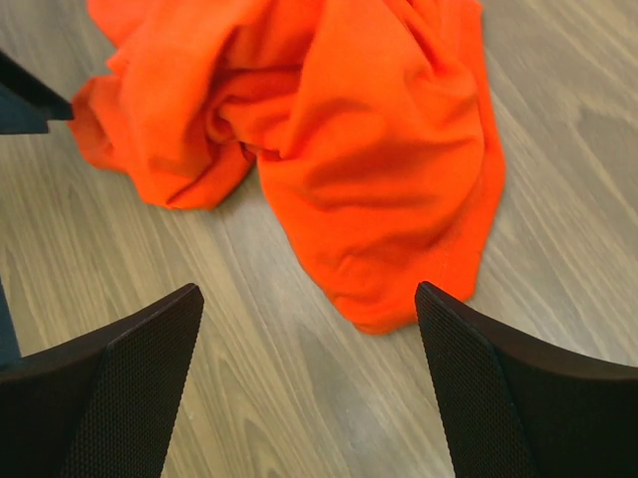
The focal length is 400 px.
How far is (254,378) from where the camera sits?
0.27 meters

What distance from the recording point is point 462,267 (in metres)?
0.23

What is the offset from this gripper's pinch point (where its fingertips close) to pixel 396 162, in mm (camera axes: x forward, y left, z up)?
(62, -45, 62)

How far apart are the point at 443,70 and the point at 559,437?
21.3 cm

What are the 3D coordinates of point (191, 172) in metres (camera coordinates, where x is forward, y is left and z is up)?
(0.258, 0.085, 0.045)

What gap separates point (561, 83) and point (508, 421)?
0.742 feet

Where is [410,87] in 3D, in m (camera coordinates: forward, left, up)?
(0.197, -0.045, 0.078)

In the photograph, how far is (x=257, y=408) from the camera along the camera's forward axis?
266 mm

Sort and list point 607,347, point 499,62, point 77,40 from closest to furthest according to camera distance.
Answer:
point 607,347 → point 499,62 → point 77,40

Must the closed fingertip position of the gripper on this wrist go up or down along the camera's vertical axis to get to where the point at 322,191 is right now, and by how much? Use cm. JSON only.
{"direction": "up", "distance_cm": 4.8}

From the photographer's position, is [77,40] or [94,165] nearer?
[94,165]

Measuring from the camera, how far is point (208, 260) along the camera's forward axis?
294 millimetres

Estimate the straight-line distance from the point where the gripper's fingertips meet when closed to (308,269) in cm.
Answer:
9.5

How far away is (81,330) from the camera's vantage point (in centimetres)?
32.6

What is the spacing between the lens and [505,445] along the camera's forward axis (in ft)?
0.26

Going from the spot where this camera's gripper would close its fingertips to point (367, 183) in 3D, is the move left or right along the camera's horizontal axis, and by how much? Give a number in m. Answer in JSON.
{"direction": "right", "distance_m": 0.031}

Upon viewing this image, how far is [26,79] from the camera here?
27.8 centimetres

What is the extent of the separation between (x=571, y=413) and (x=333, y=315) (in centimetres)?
20.3

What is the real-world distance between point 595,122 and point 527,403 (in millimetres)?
216

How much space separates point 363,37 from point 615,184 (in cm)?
15.9

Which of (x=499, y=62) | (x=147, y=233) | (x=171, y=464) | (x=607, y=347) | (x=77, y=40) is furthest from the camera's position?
(x=77, y=40)

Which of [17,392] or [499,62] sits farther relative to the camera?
[499,62]

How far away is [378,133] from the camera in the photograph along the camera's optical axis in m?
0.20

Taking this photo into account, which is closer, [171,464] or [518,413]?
[518,413]

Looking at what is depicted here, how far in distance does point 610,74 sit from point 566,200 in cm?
7.7

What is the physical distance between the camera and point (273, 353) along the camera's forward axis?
268 mm

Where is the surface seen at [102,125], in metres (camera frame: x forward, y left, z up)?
(0.316, 0.177, 0.094)
